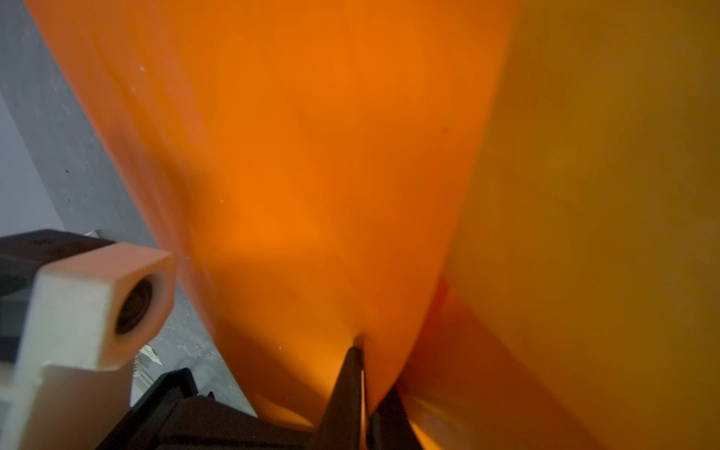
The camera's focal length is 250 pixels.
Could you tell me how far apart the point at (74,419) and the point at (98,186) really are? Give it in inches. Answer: I get 8.6in.
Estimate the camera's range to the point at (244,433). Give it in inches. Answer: About 4.2in from the camera.
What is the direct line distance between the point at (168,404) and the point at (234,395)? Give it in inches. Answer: Somewhere around 3.7in.
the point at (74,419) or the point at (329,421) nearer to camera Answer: The point at (329,421), I think.
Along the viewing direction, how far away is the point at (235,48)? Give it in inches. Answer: Roughly 2.4in.
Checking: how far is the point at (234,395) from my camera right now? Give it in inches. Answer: It's roughly 8.1in from the lens.
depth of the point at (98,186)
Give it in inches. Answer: Depth: 9.0in.
